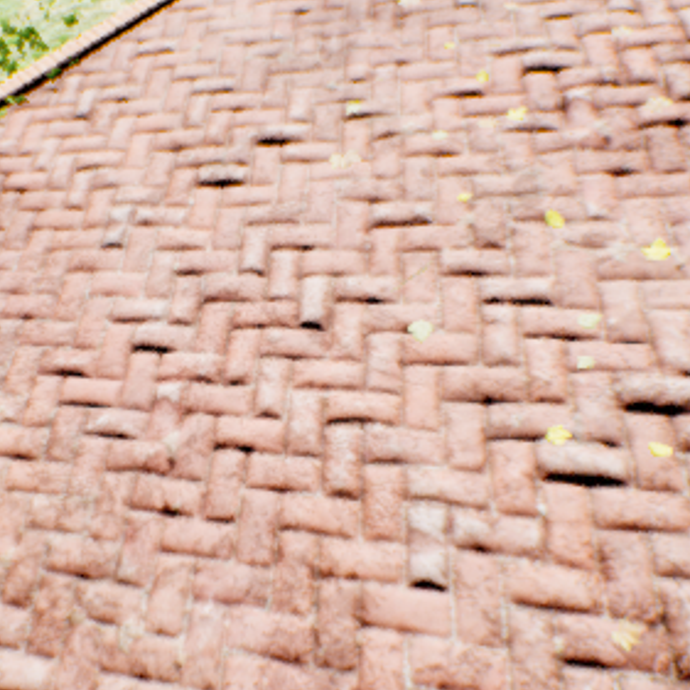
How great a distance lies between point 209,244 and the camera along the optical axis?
4.15m

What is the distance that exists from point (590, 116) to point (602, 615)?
2578 mm

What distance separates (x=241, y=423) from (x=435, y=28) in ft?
9.57

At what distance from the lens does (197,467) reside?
11.0 feet

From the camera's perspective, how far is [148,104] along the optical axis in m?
5.00

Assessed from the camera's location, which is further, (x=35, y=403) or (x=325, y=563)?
(x=35, y=403)

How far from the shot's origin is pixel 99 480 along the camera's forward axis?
11.1 feet

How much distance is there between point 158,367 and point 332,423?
93 cm

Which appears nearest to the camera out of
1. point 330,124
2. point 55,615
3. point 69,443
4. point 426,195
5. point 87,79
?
point 55,615

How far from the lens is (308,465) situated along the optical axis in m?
3.29

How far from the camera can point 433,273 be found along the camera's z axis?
150 inches

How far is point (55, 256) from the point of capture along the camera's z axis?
14.0ft

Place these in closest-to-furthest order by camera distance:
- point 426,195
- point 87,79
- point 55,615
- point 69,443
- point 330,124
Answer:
1. point 55,615
2. point 69,443
3. point 426,195
4. point 330,124
5. point 87,79

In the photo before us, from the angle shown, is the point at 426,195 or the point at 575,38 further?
the point at 575,38

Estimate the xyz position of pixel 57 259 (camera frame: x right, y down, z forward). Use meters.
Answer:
(-1.64, -0.49, 4.26)

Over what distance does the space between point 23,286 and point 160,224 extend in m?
0.84

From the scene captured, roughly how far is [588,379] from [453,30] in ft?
8.49

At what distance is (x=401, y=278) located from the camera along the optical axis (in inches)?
151

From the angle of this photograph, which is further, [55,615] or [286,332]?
[286,332]

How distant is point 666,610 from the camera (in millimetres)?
2810

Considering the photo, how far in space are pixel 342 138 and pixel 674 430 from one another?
2.34m

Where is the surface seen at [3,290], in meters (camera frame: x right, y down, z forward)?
(-1.93, -0.31, 4.17)

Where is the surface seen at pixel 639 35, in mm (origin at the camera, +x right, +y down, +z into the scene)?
(1563, -1695, 4638)
